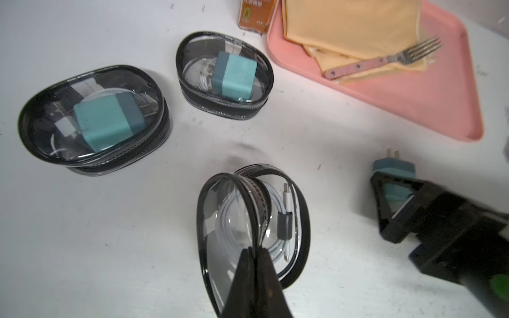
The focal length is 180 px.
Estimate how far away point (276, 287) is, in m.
0.069
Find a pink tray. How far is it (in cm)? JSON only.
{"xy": [433, 97], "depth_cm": 30.1}
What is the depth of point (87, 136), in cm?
14.1
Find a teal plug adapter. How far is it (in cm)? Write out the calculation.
Location: (234, 73)
Edges: (213, 71), (253, 82)
Size in pixels = sqrt((253 - 213)^2 + (82 - 71)^2) = 41 px
Real size ≈ 4.4 cm
Depth = focal length * real size / size in pixels = 180 * 4.4 / 41 = 19.3 cm
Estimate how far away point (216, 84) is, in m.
0.188
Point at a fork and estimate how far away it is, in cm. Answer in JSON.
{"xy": [423, 49], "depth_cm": 30.1}
